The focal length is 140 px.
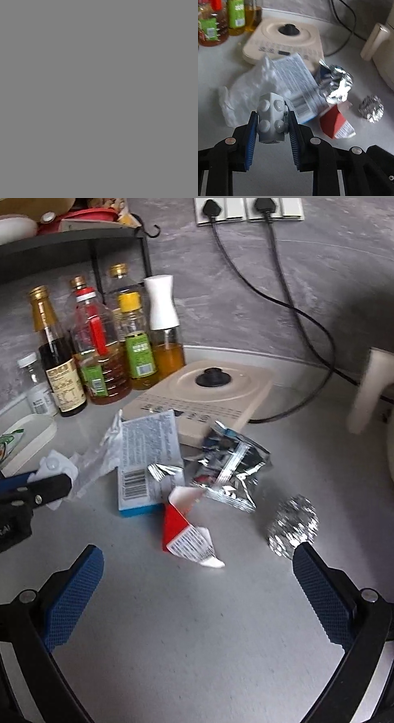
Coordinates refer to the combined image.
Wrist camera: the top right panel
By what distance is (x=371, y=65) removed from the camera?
37.5 cm

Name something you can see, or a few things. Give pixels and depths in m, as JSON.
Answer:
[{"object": "white bubbled blister pack", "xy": [271, 116], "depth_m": 0.107}, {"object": "grey tabletop", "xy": [204, 75], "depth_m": 0.222}]

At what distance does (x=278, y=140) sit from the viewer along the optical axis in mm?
104

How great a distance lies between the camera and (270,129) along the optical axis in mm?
103

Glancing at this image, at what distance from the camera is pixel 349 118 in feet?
0.777

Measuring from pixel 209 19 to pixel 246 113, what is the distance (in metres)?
0.227

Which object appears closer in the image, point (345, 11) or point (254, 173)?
point (254, 173)

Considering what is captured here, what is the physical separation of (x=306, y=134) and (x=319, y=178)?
3.9 centimetres

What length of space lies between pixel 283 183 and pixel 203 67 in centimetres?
25.8

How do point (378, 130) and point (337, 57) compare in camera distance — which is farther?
point (337, 57)

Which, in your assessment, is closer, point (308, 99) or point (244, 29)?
point (308, 99)

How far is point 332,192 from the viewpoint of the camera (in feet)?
0.158

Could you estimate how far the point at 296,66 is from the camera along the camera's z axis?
21.9 centimetres

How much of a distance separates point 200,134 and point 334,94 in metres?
0.220

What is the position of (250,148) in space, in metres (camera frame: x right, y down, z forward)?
(-0.027, 0.033, 0.080)

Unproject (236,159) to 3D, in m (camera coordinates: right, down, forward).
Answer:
(-0.031, 0.036, 0.067)

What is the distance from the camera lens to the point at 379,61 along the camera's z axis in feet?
1.108

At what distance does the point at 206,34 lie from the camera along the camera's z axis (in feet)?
0.807
